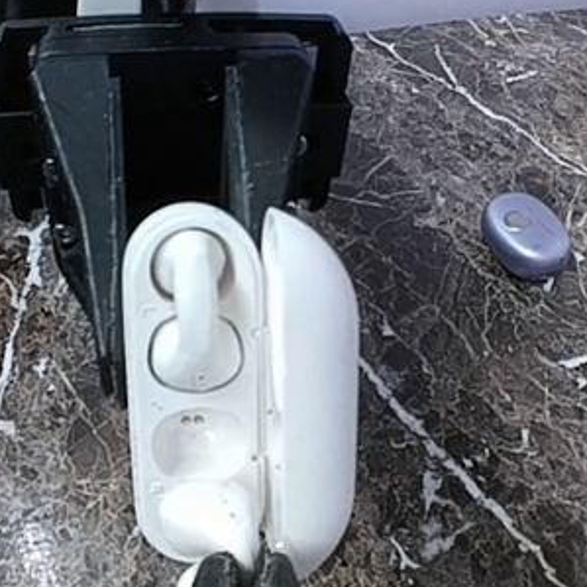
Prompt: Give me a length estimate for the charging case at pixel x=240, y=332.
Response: about 56 millimeters

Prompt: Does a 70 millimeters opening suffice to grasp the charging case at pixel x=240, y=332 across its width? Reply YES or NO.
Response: YES

